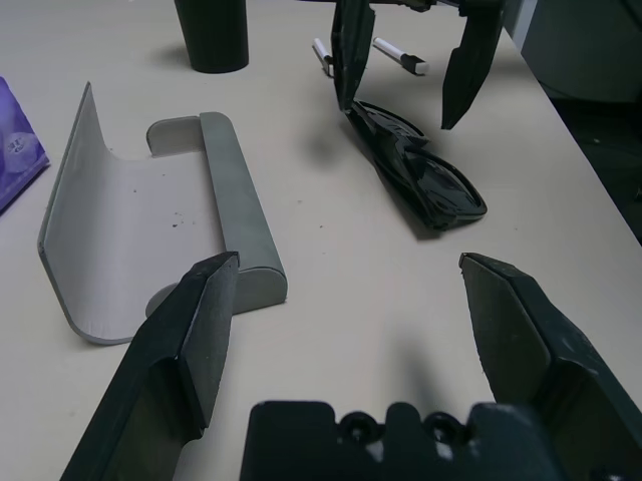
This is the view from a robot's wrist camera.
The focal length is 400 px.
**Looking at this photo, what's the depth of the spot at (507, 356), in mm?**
Estimated at 93 millimetres.

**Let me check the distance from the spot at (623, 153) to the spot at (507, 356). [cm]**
I get 225.4 centimetres.

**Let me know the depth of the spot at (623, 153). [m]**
Close to 1.840 metres.

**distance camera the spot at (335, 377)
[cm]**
Somewhere near 14.9 centimetres.

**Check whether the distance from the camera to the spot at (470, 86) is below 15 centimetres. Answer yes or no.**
no

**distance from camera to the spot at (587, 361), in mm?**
Approximately 75 millimetres.

